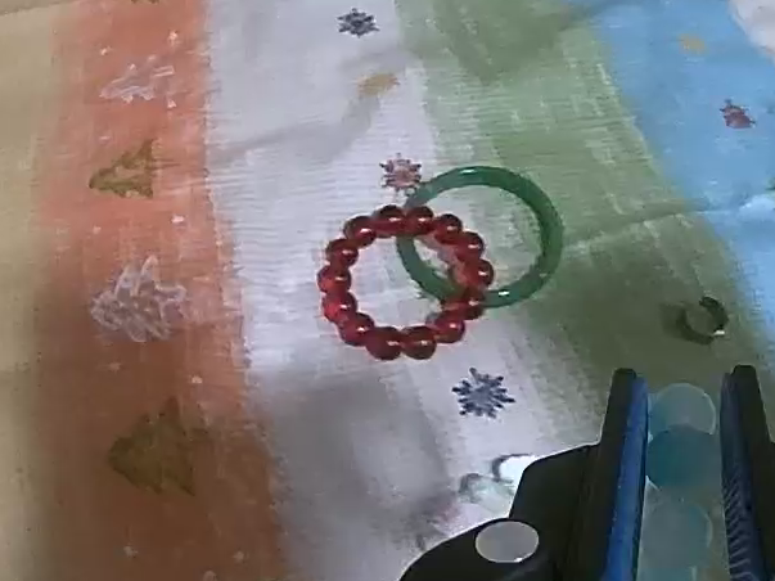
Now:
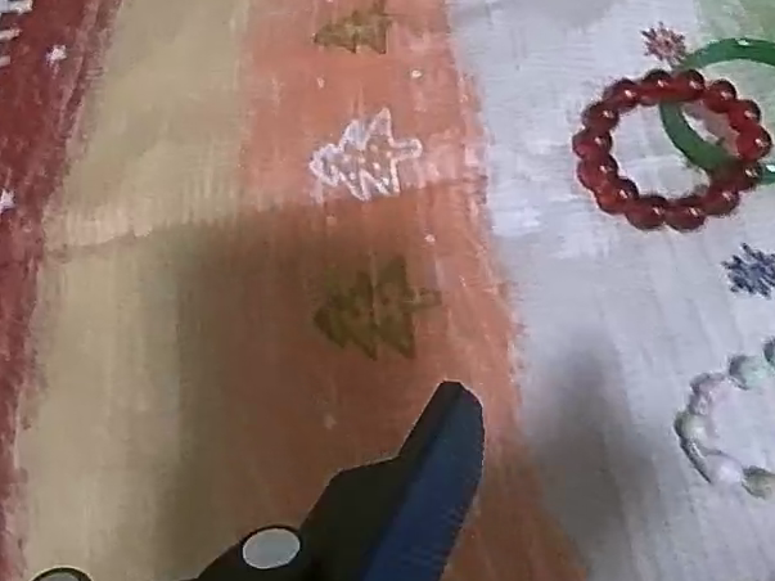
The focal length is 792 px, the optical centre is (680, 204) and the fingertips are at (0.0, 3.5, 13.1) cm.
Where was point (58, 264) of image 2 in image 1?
out of view
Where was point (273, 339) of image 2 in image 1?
[75, 479]
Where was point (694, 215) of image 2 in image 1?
[426, 345]
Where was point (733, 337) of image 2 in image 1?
[463, 458]
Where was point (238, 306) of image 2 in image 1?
[43, 448]
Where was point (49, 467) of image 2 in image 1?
out of view
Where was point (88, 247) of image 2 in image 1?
out of view
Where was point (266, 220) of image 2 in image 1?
[59, 366]
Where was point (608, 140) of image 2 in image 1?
[347, 277]
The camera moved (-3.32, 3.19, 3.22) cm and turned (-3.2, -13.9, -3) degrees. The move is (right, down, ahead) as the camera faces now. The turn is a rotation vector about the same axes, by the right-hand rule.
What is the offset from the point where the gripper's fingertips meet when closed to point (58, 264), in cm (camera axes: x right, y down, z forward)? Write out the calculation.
Same point in image 1: out of view, so can't triangulate
Depth by eye ~ 23.2 cm
Right of the camera ~ -23.7 cm
Down from the camera ~ 2.3 cm
From the fingertips = (right, down, depth) - fingertips = (-23.7, 2.3, 23.2) - (0.0, 3.5, 13.1) = (-23.7, -1.2, 10.1) cm
Is that point where the fingertips would close? no
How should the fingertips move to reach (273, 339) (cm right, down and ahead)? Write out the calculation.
Same point in image 1: (75, 479)
Lens distortion: too large to triangulate
Depth by eye ~ 23.3 cm
Right of the camera ~ -13.4 cm
Down from the camera ~ 4.5 cm
From the fingertips = (right, down, depth) - fingertips = (-13.4, 4.5, 23.3) - (0.0, 3.5, 13.1) = (-13.4, 1.0, 10.2) cm
Is that point where the fingertips would close? no
